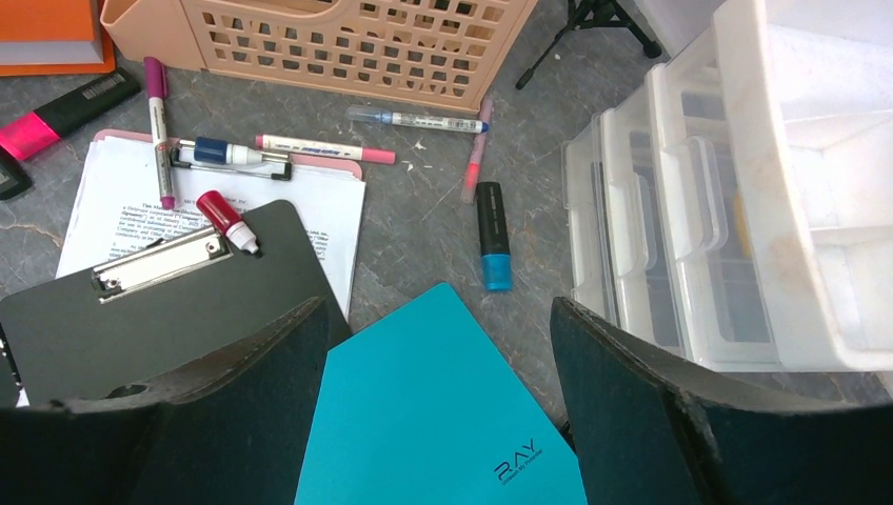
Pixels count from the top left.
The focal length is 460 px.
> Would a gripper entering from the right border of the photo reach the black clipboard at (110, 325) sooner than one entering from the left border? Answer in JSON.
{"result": "no"}
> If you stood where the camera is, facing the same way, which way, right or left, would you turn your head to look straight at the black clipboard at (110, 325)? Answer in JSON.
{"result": "left"}
